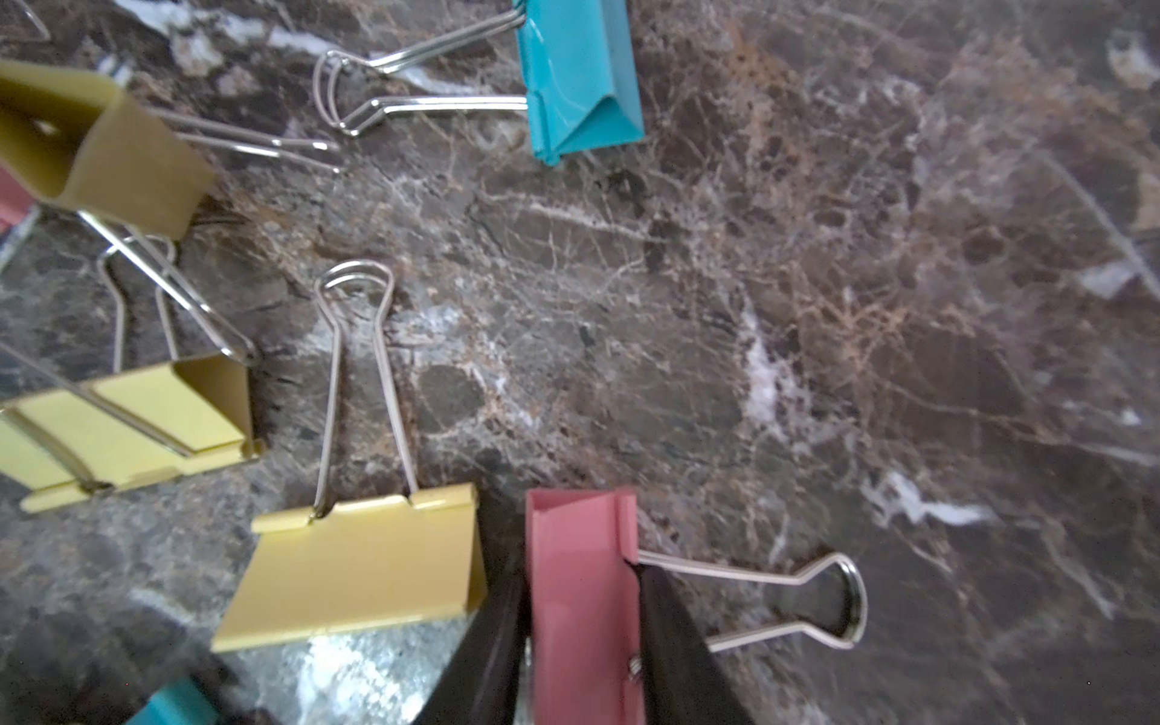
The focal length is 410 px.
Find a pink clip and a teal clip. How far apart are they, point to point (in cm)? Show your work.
Pink clip: pixel (574, 640), depth ~ 8.4 cm
Teal clip: pixel (580, 75), depth ~ 9.1 cm
Gap across the image ~ 11.4 cm
Depth gap = 9.1 - 8.4 = 0.7 cm
Straight-line distance = sqrt(gap across the image**2 + depth gap**2) = sqrt(11.4**2 + 0.7**2) = 11.4 cm
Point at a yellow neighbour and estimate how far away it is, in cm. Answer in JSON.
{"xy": [358, 557], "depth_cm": 8.9}
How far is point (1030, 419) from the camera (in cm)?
10.1
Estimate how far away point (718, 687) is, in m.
0.06
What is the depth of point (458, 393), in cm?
10.2
